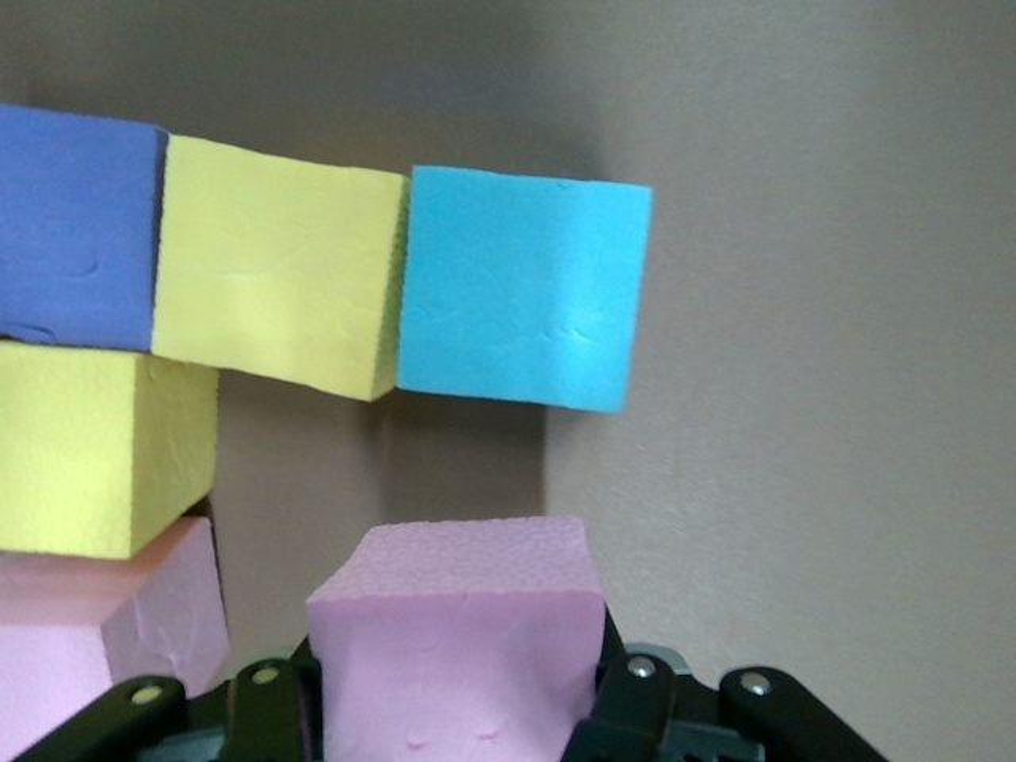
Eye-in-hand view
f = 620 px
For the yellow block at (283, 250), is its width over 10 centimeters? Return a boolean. false
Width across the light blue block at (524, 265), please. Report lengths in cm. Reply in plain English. The span of the light blue block at (524, 265) from edge to edge is 6 centimeters.
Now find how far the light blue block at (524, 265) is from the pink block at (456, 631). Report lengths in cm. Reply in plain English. The light blue block at (524, 265) lies at a distance from the pink block at (456, 631) of about 9 centimeters.
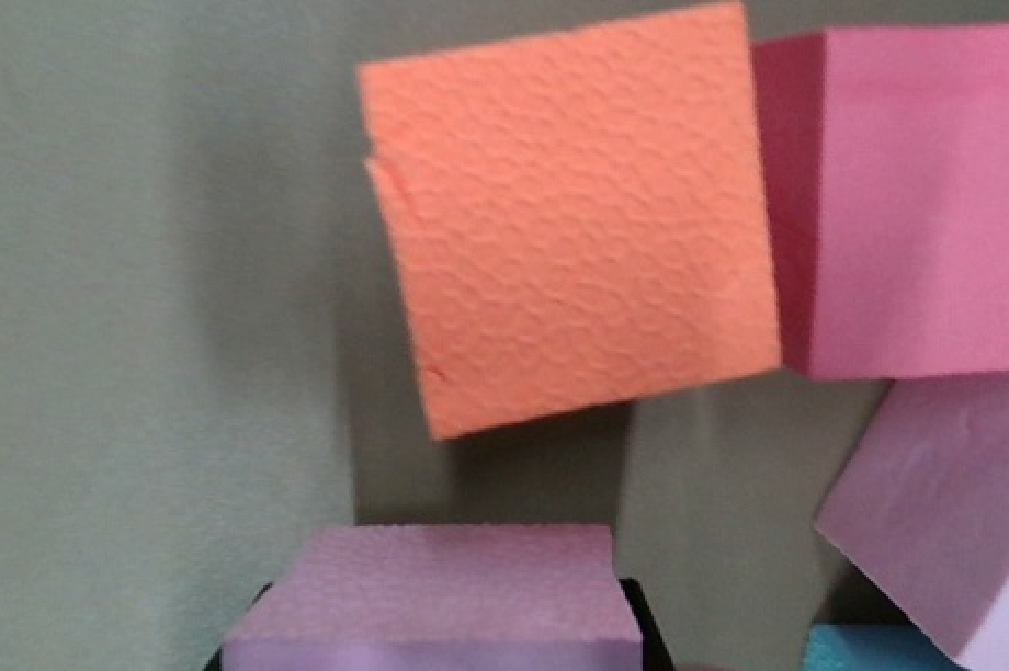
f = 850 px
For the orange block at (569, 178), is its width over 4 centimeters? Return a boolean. true
